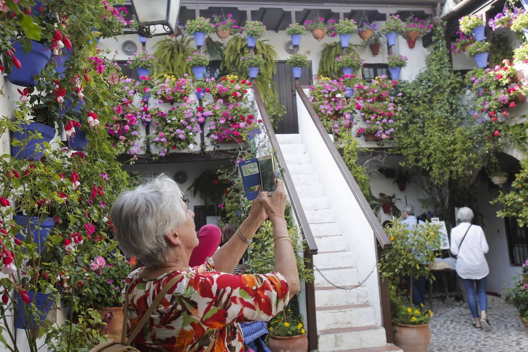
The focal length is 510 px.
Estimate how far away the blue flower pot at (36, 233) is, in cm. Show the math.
Edges: (15, 222), (55, 222)
True size ≈ 22.5 cm
Size in the image = 55 - 15 = 40 px
Distance = focal length × true size / size in the image = 510 × 22.5 / 40 = 286.9 cm
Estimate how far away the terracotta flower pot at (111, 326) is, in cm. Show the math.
Edges: (116, 306), (116, 341)
True size ≈ 32.2 cm
Size in the image = 341 - 306 = 35 px
Distance = focal length × true size / size in the image = 510 × 32.2 / 35 = 469.2 cm
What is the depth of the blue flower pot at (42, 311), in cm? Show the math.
Edges: (31, 290), (31, 326)
True size ≈ 19.6 cm
Size in the image = 326 - 290 = 36 px
Distance = focal length × true size / size in the image = 510 × 19.6 / 36 = 277.7 cm
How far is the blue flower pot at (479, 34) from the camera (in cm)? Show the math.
Edges: (480, 25), (480, 41)
True size ≈ 27.7 cm
Size in the image = 41 - 25 = 16 px
Distance = focal length × true size / size in the image = 510 × 27.7 / 16 = 882.9 cm
